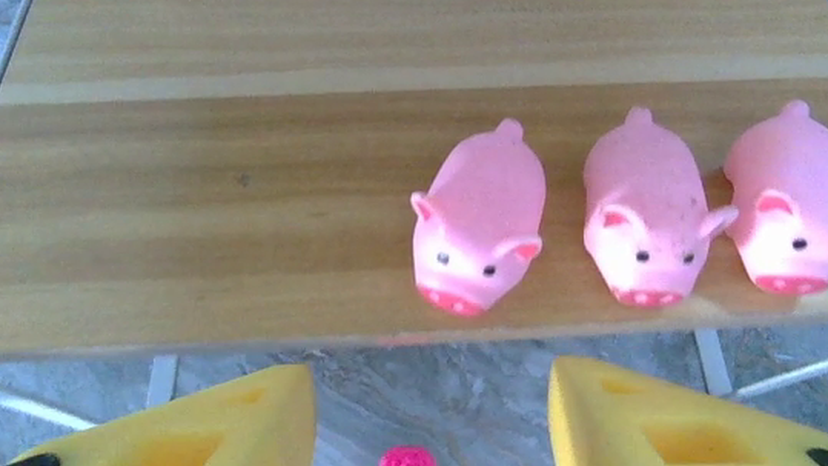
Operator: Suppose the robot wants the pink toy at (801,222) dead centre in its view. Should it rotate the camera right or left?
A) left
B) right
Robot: B) right
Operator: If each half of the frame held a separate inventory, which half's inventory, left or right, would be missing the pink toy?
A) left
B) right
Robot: A) left
